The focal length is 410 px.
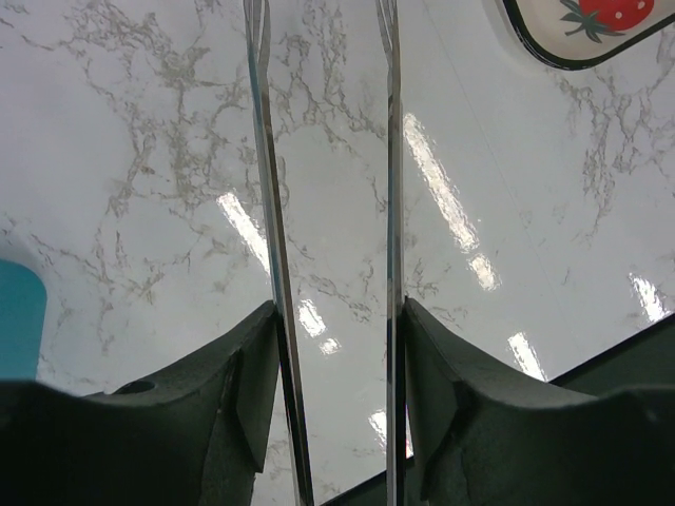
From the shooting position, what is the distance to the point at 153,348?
29.5 cm

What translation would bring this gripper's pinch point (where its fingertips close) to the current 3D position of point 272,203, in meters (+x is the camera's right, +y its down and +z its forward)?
(-0.045, -0.052, 0.125)

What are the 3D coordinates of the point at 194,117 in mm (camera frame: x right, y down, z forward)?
(-92, -85, 255)

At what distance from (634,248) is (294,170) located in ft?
0.852

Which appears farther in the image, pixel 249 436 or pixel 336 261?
pixel 336 261

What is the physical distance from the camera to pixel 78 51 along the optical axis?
23.8 cm

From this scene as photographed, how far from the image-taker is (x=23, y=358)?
0.269 meters

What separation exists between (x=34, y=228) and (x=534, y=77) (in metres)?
0.338

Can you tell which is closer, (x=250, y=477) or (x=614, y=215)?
(x=250, y=477)

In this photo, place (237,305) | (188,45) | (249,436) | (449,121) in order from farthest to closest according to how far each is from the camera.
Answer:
(237,305) → (449,121) → (188,45) → (249,436)

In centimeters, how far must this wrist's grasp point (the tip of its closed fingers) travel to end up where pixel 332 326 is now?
15.8

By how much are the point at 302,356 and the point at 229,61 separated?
0.674 feet

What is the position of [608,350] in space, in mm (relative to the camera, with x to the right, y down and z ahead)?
(216, 78, 334)

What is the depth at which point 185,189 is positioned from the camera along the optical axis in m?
0.266

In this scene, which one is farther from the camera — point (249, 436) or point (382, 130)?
point (382, 130)

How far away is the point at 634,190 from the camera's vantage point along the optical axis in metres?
0.297

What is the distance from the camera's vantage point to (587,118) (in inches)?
10.97

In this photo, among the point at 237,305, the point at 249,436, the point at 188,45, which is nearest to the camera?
the point at 249,436

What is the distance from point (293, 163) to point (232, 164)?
3.9 cm

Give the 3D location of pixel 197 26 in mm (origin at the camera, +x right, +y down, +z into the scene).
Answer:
(-86, -134, 241)

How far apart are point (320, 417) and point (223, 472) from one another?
0.864 ft

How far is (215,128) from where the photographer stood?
258 mm

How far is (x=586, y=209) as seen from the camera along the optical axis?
29.7 cm

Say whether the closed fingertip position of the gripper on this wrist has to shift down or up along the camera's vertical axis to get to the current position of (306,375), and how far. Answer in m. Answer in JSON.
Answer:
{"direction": "down", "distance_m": 0.073}

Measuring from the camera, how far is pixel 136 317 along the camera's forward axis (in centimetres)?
28.7

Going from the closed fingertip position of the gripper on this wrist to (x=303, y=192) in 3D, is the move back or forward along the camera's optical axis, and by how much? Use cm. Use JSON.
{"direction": "forward", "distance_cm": 12.5}

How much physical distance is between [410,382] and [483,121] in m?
0.211
